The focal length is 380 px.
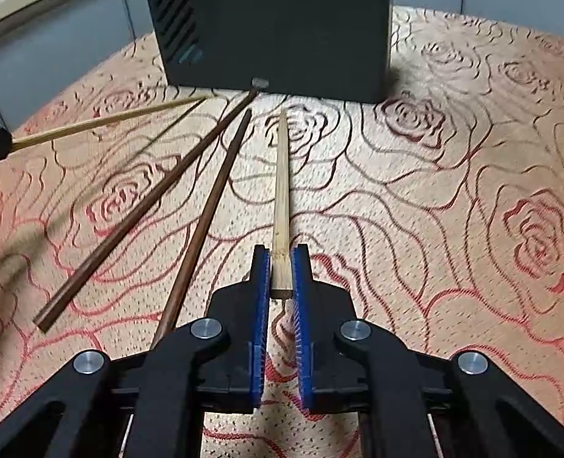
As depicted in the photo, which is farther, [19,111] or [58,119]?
[19,111]

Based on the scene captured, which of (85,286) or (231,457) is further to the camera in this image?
(85,286)

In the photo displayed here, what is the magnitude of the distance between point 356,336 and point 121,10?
3.200 feet

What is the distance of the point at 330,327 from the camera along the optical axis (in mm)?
83

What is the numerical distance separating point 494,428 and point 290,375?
11.0cm

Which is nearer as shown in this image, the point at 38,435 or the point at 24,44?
the point at 38,435

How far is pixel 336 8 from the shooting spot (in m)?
0.23

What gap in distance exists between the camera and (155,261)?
0.644 feet

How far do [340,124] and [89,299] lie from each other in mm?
205

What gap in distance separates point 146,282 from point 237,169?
97 mm

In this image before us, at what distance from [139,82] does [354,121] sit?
229 mm

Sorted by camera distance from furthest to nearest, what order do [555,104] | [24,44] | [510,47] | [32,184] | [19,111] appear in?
1. [19,111]
2. [24,44]
3. [510,47]
4. [555,104]
5. [32,184]

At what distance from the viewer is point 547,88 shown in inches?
11.37

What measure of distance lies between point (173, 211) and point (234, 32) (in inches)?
6.19

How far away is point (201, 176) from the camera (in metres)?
0.24

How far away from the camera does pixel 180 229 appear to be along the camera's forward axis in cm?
21.1

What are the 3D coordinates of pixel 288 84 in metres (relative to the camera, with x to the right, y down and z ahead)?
(0.005, -0.119, 0.294)

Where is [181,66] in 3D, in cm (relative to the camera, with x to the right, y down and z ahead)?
(-9.3, -14.7, 31.3)

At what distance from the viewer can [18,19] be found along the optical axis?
516 millimetres

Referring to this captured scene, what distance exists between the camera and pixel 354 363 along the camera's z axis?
0.07 meters

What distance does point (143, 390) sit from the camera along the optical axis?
0.197 feet

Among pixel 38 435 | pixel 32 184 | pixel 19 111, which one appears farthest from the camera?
pixel 19 111

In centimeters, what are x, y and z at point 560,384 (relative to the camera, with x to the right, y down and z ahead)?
(12.5, 7.8, 12.6)
